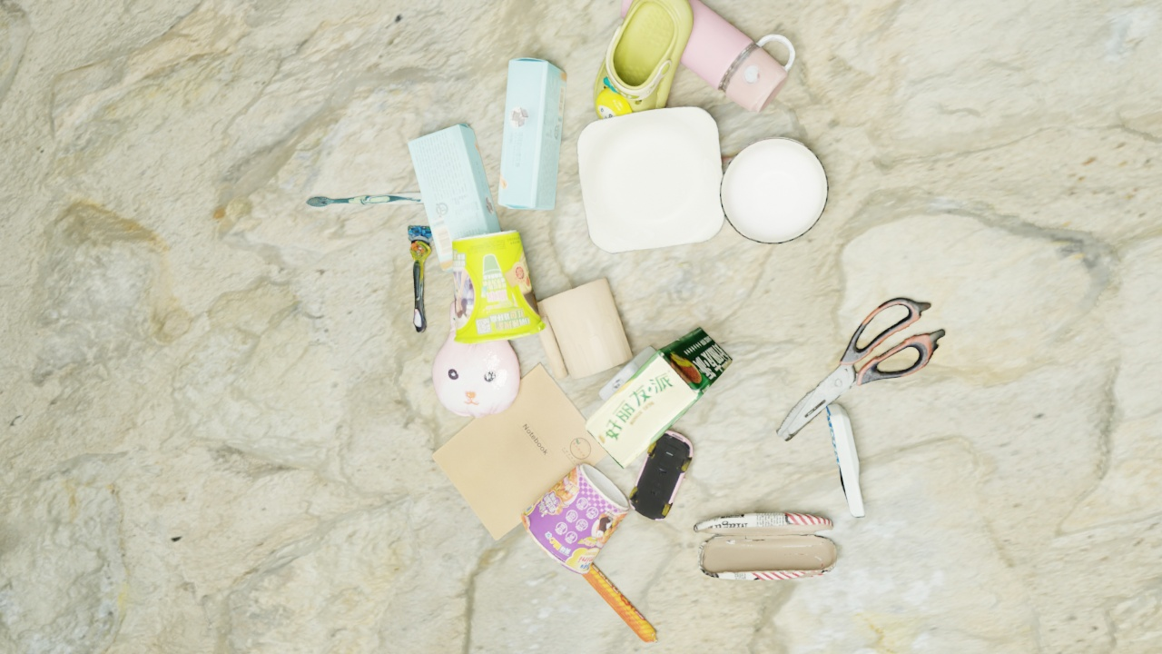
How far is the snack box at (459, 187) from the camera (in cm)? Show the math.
Opposite edges: (415, 139), (450, 266)
True size ~ 16.8 cm
Size in pixels = sqrt((450 - 415)**2 + (266 - 139)**2) = 132 px
Focal length ~ 830 px
Distance from the camera = focal length * true size / size in pixels = 830 * 16.8 / 132 = 105.6 cm
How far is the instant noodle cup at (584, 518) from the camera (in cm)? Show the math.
Opposite edges: (614, 483), (546, 553)
True size ~ 12.0 cm
Size in pixels = sqrt((614 - 546)**2 + (553 - 483)**2) = 98 px
Distance from the camera = focal length * true size / size in pixels = 830 * 12.0 / 98 = 101.6 cm
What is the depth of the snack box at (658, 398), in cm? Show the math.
Opposite edges: (603, 448), (715, 340)
True size ~ 17.0 cm
Size in pixels = sqrt((715 - 603)**2 + (448 - 340)**2) = 156 px
Distance from the camera = focal length * true size / size in pixels = 830 * 17.0 / 156 = 90.4 cm
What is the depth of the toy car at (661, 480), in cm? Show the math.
Opposite edges: (680, 433), (643, 515)
True size ~ 11.2 cm
Size in pixels = sqrt((680 - 643)**2 + (515 - 433)**2) = 90 px
Distance from the camera = focal length * true size / size in pixels = 830 * 11.2 / 90 = 103.3 cm
